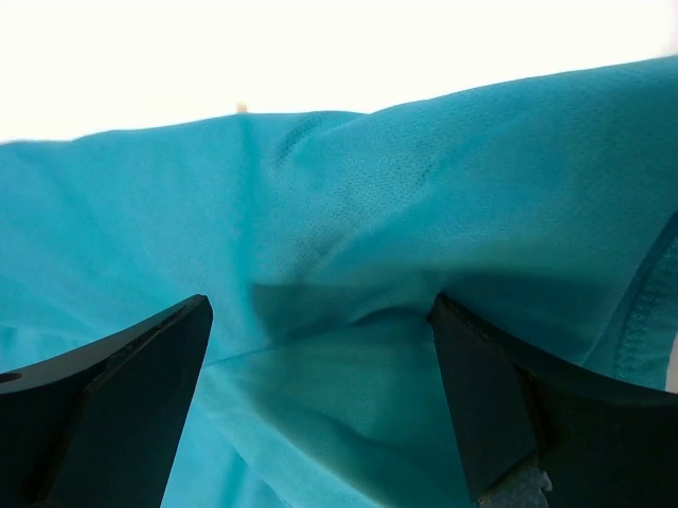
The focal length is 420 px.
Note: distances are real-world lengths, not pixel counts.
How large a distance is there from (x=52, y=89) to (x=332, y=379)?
202 millimetres

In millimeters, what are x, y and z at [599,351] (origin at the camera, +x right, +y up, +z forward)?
(79, -28, 126)

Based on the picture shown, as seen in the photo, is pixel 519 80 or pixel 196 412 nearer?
pixel 519 80

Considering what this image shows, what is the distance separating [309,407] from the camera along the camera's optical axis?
0.168 metres

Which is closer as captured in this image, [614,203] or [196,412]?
[614,203]

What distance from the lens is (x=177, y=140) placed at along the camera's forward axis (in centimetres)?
17.4

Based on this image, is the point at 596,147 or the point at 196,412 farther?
the point at 196,412

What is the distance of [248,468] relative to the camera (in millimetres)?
197

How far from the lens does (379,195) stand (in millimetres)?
135

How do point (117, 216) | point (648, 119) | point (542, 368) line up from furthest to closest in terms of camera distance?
1. point (117, 216)
2. point (648, 119)
3. point (542, 368)

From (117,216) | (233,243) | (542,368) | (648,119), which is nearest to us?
(542,368)

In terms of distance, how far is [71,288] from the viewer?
0.217 m

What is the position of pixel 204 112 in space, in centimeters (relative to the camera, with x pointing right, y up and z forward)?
(-5.6, 6.1, 17.1)

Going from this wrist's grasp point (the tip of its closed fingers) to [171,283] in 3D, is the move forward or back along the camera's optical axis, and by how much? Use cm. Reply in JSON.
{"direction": "forward", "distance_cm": 4.0}

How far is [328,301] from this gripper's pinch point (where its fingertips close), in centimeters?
0.7

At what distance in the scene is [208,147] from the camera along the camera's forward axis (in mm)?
167

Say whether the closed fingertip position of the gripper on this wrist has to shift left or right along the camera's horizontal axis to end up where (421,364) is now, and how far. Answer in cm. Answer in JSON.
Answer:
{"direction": "right", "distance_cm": 3.6}

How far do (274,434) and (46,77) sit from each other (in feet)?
0.687

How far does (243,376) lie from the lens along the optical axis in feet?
0.585

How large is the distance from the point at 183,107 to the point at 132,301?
0.316ft

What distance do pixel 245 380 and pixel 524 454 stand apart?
126 millimetres

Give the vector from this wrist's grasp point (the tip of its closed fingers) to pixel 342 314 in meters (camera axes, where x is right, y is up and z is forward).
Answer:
(0.008, -0.004, 0.007)

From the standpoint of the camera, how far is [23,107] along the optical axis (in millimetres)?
222

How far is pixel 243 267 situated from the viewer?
169 mm

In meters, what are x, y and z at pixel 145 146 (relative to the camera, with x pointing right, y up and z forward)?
(-0.086, 0.050, 0.182)

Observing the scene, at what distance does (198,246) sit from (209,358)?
52 mm

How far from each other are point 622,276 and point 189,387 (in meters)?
0.132
